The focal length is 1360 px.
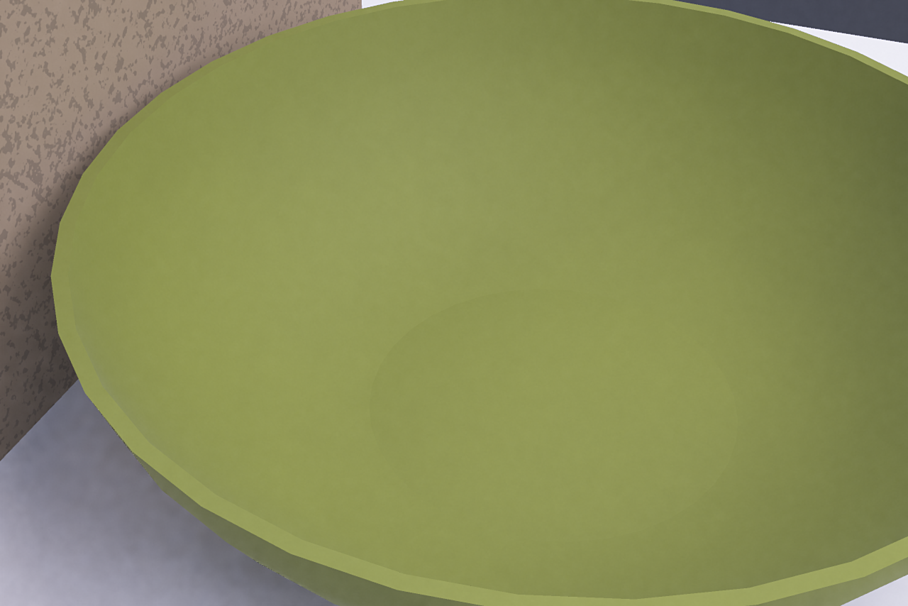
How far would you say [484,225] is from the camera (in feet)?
1.095

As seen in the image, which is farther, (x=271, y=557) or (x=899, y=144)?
(x=899, y=144)

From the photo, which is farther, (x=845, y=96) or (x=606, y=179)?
(x=606, y=179)

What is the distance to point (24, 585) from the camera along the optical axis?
25.8 centimetres

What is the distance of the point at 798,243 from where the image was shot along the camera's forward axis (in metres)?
0.314

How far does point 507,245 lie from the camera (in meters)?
0.332

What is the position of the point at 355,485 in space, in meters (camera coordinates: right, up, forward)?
(-0.020, -0.036, 0.271)

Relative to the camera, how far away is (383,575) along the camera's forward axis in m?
0.192

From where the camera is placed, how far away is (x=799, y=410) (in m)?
0.288

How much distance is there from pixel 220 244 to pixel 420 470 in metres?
0.069

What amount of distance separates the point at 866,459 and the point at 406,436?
9.2 centimetres

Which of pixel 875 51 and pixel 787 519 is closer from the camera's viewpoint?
pixel 787 519

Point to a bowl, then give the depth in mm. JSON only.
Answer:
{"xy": [514, 305], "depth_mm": 318}

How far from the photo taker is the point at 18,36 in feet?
0.837

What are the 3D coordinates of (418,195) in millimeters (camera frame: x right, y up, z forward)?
(-9, 26, 333)

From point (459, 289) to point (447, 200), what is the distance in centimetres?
2.5

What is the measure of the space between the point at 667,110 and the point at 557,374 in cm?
7.9

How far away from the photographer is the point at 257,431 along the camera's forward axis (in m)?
0.273
